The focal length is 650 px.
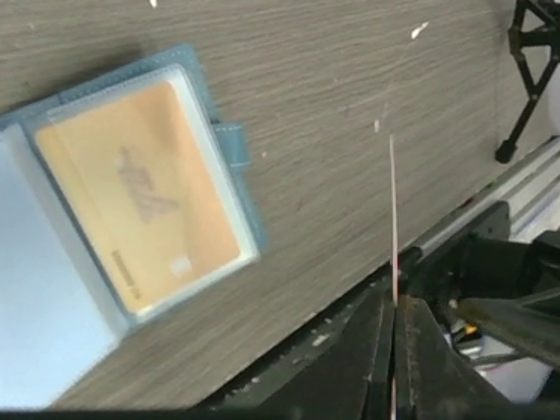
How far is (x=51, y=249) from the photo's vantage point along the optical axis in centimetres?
25.9

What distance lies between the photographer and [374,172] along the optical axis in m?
0.44

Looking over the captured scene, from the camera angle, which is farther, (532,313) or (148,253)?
(148,253)

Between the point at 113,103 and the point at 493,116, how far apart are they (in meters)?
0.41

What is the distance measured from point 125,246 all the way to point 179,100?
6.3 cm

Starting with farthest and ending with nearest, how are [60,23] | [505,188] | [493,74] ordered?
1. [505,188]
2. [493,74]
3. [60,23]

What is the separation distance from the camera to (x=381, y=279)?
45.8 cm

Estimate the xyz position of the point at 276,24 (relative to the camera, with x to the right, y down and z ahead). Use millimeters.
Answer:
(0, -99, 357)

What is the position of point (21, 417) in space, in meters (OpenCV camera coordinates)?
(-0.013, 0.011, 0.037)

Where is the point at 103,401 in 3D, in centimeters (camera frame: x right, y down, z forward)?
(-7.4, 8.2, 29.6)

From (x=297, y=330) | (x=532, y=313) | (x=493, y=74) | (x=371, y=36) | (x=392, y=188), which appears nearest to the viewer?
(x=532, y=313)

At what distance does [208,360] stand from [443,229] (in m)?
0.26

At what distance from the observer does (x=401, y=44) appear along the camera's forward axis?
45.2 centimetres

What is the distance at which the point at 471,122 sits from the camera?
1.803 feet

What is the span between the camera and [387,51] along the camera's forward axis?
0.44m

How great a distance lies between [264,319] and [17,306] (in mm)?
148

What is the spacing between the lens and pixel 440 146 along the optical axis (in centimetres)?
50.8

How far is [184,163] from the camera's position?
0.28 m

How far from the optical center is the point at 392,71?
1.463 ft

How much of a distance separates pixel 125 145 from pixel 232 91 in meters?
0.09

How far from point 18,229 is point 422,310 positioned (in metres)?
0.17

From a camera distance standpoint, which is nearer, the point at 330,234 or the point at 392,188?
the point at 330,234

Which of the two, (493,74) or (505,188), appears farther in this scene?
(505,188)
